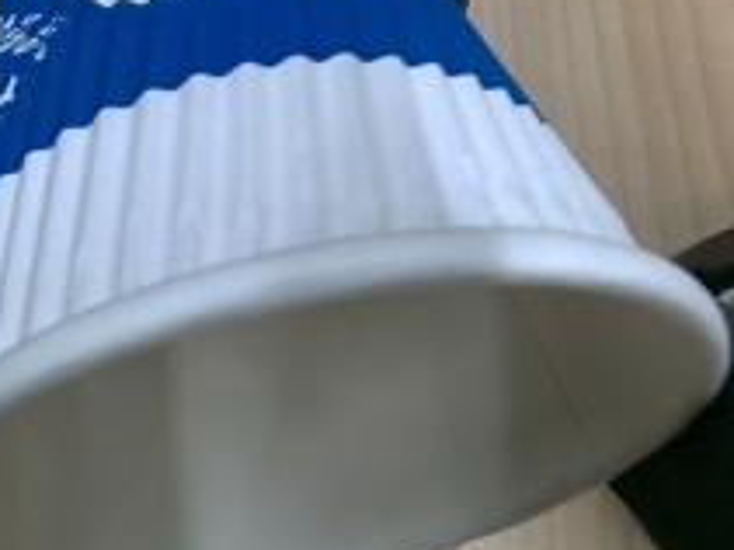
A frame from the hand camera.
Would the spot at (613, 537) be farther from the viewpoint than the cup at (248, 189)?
Yes
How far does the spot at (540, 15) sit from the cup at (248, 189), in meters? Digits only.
0.211
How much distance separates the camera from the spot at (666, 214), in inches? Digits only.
9.0
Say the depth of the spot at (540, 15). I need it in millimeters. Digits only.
238
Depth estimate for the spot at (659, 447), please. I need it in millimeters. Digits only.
86
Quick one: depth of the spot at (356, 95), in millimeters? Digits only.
55
